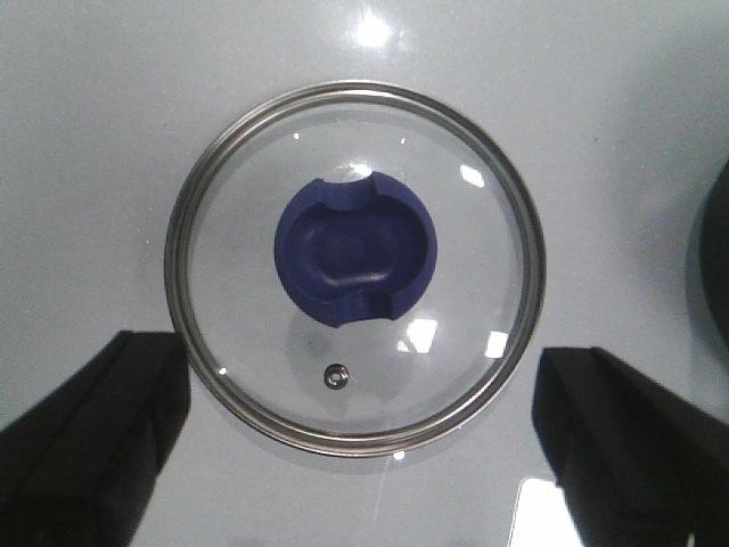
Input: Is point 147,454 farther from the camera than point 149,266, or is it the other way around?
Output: point 149,266
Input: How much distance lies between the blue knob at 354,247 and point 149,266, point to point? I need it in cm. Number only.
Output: 10.9
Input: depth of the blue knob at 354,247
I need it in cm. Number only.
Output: 21.4
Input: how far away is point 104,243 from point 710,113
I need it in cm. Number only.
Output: 29.6
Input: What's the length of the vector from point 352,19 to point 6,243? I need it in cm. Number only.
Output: 19.6
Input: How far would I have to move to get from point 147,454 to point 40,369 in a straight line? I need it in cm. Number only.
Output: 20.6
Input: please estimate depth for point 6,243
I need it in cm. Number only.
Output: 26.3
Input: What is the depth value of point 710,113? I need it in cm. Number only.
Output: 27.4
